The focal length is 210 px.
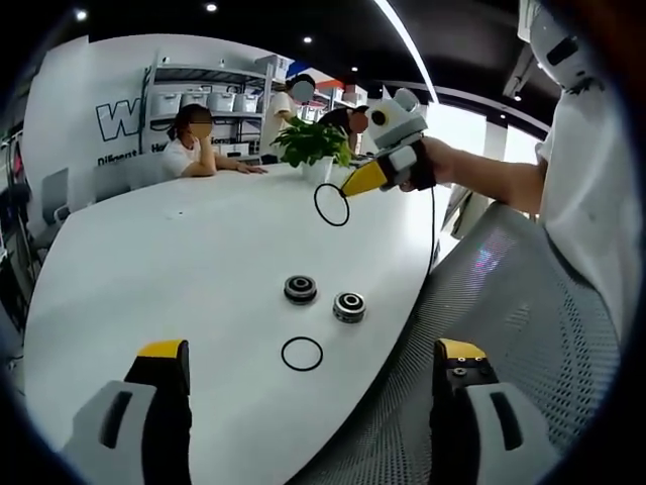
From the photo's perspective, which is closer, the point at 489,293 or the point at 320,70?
the point at 489,293

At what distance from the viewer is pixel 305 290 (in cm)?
27.2

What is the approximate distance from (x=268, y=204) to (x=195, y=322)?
458 mm

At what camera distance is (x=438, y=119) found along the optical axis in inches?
165.63

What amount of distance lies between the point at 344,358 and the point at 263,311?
4.46 inches

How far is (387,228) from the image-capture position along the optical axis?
537 mm

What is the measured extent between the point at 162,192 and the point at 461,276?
39.40 inches

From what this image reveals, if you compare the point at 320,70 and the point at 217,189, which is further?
the point at 320,70

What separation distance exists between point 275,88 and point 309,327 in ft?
11.008

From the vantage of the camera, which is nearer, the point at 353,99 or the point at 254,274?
the point at 254,274

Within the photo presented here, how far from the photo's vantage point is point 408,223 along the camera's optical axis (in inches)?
23.47

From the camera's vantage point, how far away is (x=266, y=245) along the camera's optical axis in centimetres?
40.2

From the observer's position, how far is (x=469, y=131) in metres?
3.846

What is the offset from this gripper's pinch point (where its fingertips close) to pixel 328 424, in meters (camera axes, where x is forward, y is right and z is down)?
(0.020, 0.005, 0.095)

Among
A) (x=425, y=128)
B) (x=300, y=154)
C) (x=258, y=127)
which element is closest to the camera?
(x=425, y=128)

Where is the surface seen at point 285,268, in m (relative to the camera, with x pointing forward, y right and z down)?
(0.341, -0.055, 0.036)

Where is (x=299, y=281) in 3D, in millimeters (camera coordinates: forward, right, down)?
(285, -27, 47)

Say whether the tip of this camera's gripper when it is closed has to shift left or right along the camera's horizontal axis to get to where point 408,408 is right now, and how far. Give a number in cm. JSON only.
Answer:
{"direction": "right", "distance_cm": 7.9}

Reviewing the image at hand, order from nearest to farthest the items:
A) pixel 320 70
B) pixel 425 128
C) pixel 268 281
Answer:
1. pixel 425 128
2. pixel 268 281
3. pixel 320 70

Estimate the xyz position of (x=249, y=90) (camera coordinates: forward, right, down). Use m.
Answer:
(2.435, -1.028, -2.311)

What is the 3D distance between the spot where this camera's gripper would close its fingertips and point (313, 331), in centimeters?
12.5

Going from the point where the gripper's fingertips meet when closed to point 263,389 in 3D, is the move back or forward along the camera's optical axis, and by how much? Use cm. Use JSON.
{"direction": "forward", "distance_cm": 4.6}

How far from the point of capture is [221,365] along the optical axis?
175 mm

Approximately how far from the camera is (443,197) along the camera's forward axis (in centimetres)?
112.5

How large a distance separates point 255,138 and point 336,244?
3049 millimetres

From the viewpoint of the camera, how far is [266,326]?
23.1 centimetres

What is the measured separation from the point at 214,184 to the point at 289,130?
415 mm
